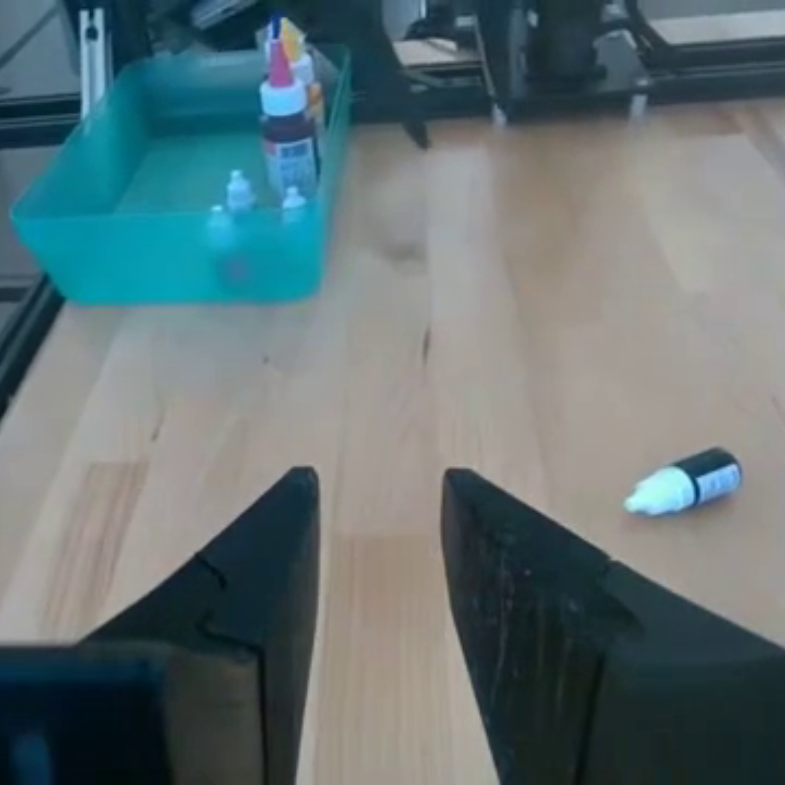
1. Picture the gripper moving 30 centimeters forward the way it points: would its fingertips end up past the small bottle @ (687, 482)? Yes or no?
Yes
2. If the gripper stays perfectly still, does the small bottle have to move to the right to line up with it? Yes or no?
No
